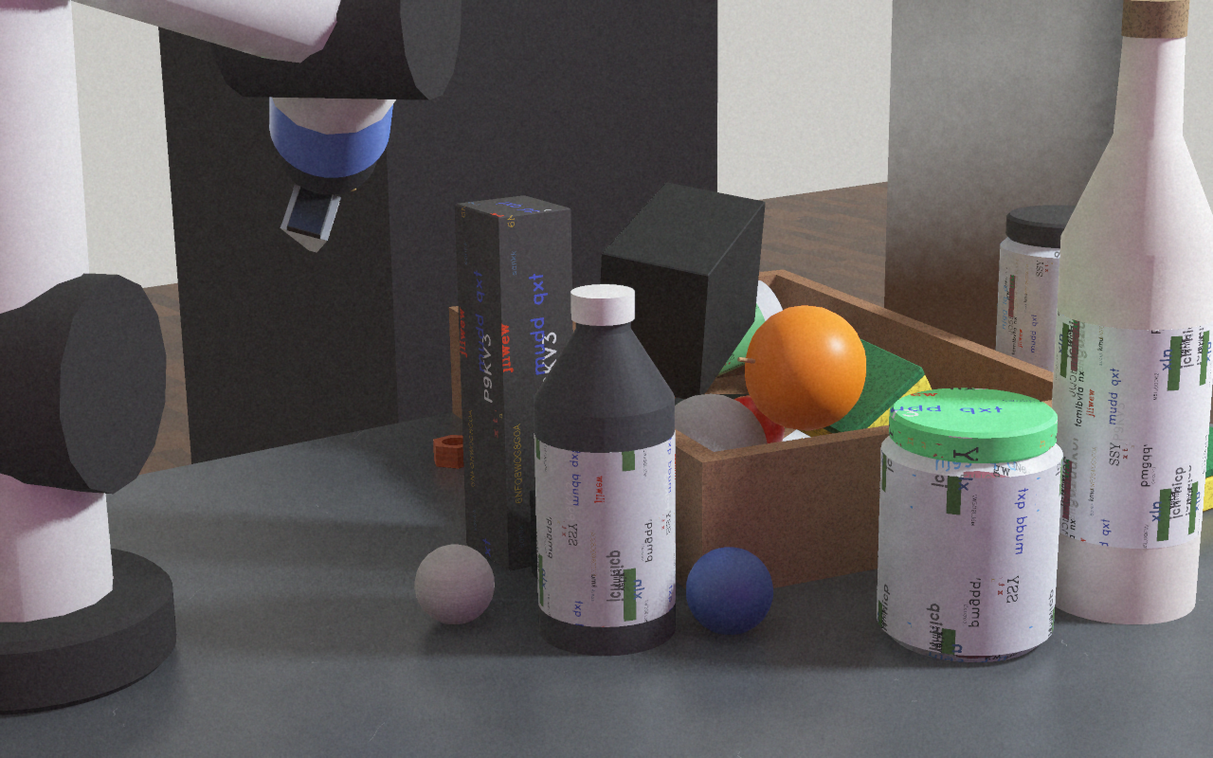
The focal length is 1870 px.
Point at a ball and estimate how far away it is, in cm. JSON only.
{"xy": [454, 584], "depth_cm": 91.6}
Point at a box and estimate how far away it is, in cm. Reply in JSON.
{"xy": [507, 357], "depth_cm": 97.5}
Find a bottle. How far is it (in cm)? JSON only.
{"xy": [1136, 348], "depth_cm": 88.9}
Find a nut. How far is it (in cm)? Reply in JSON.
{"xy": [448, 451], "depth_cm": 117.5}
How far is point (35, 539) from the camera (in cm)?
85.1
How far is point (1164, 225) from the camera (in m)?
0.878
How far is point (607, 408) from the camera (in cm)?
86.7
